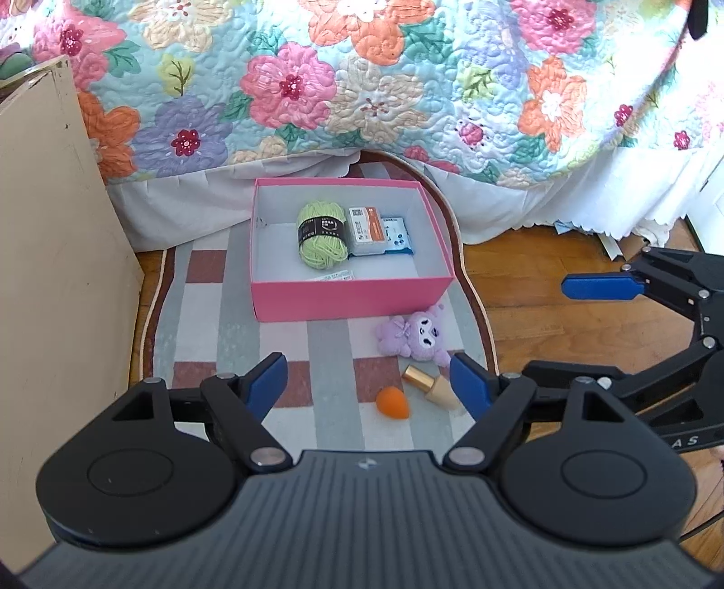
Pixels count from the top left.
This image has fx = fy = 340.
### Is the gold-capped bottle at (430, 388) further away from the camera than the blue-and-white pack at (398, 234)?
No.

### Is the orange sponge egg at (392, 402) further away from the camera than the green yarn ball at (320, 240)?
No.

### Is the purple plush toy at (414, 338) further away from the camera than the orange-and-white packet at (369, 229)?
No.

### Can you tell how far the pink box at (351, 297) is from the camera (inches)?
17.9 in.

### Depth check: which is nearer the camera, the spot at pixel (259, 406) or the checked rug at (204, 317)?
The spot at pixel (259, 406).

